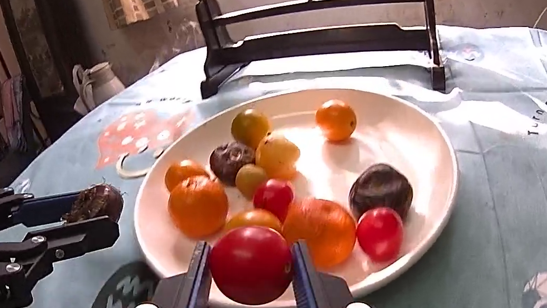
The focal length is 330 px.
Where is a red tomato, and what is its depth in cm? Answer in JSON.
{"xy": [251, 258], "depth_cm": 10.5}
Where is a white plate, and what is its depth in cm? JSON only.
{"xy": [395, 134], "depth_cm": 27.3}
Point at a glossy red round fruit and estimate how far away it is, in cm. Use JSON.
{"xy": [275, 193], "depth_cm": 22.5}
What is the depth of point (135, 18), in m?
1.048
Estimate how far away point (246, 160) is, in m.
0.280
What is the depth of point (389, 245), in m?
0.168
